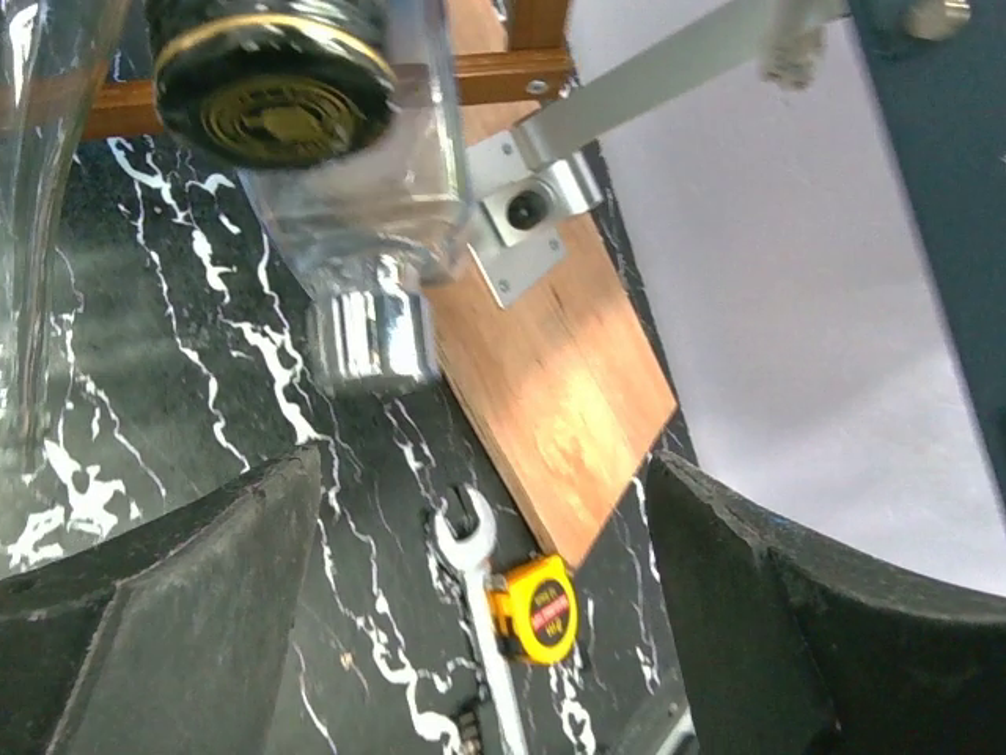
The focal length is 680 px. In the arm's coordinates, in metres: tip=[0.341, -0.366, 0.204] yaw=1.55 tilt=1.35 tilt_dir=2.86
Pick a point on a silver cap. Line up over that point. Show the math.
Silver cap: pixel (371, 338)
Where the gripper would land: (137, 537)
Offset right in the image ≈ -0.011 m, after correcting for the viewing angle (in raw pixels, the point is right of the landing spot)
Offset up in the image ≈ 0.035 m
Image right, in the arm's axes = (cos(yaw), sin(yaw)) = (cos(1.55), sin(1.55)) = (0.021, 1.000)
Image up, in the arm's axes = (-sin(yaw), cos(yaw)) = (-1.000, 0.021)
Move = offset right · image right + offset up · image up = -0.011 · (0.021, 1.000) + 0.035 · (-1.000, 0.021) = (-0.035, -0.010) m
Goal = tip + move = (0.341, -0.366) + (-0.035, -0.010) = (0.306, -0.376) m
Distance to move = √((-0.035)² + (-0.010)²) = 0.036 m
Lined up to begin with (within 0.02 m)? 0.036 ≥ 0.02, so no
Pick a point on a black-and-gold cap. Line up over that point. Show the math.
Black-and-gold cap: pixel (269, 87)
Where the gripper would land: (137, 537)
Offset right in the image ≈ -0.080 m, after correcting for the viewing angle (in raw pixels, the point is right of the landing spot)
Offset up in the image ≈ 0.021 m
Image right, in the arm's axes = (cos(yaw), sin(yaw)) = (cos(1.55), sin(1.55)) = (0.021, 1.000)
Image up, in the arm's axes = (-sin(yaw), cos(yaw)) = (-1.000, 0.021)
Move = offset right · image right + offset up · image up = -0.080 · (0.021, 1.000) + 0.021 · (-1.000, 0.021) = (-0.023, -0.080) m
Goal = tip + move = (0.341, -0.366) + (-0.023, -0.080) = (0.318, -0.446) m
Distance to move = √((-0.023)² + (-0.080)²) = 0.083 m
Lined up to begin with (within 0.02 m)? 0.083 ≥ 0.02, so no
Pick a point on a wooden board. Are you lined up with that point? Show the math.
Wooden board: pixel (544, 378)
Where the gripper would land: (137, 537)
Offset right in the image ≈ 0.240 m
Offset up in the image ≈ 0.129 m
Image right, in the arm's axes = (cos(yaw), sin(yaw)) = (cos(1.55), sin(1.55)) = (0.021, 1.000)
Image up, in the arm's axes = (-sin(yaw), cos(yaw)) = (-1.000, 0.021)
Move = offset right · image right + offset up · image up = 0.240 · (0.021, 1.000) + 0.129 · (-1.000, 0.021) = (-0.124, 0.243) m
Goal = tip + move = (0.341, -0.366) + (-0.124, 0.243) = (0.217, -0.123) m
Distance to move = √((-0.124)² + 0.243²) = 0.273 m
Lined up (within 0.02 m)? 0.273 ≥ 0.02, so no
